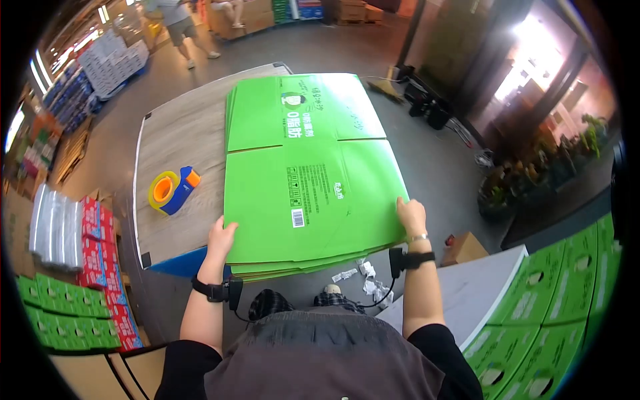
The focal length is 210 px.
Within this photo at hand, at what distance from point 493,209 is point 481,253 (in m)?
0.577

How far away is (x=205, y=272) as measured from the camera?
12.57 inches

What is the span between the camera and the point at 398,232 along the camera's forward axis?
0.480m

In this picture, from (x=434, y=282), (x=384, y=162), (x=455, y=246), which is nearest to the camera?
(x=434, y=282)

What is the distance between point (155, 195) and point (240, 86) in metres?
0.495

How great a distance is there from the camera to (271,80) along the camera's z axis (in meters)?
0.688

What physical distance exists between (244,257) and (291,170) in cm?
24.4

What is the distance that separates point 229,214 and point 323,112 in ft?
1.375

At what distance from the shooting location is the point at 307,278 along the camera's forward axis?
3.787 ft

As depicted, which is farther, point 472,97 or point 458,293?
point 472,97

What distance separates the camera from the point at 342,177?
52.0 centimetres

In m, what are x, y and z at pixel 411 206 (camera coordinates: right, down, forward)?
(0.220, 0.031, 0.438)

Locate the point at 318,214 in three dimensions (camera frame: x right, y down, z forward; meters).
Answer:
(0.005, 0.052, 0.479)

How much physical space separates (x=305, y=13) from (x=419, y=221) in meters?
4.431

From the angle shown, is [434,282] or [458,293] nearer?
[434,282]

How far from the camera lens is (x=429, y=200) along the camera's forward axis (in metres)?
1.622

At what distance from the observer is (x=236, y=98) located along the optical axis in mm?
628

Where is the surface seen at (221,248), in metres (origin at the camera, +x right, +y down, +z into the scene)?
(-0.183, 0.108, 0.353)

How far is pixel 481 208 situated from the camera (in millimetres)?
1552

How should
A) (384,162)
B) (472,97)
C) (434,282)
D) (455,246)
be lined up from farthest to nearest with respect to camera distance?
(472,97) → (455,246) → (384,162) → (434,282)

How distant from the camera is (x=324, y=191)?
504 mm

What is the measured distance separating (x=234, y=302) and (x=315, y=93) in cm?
67.3

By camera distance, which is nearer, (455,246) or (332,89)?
(332,89)
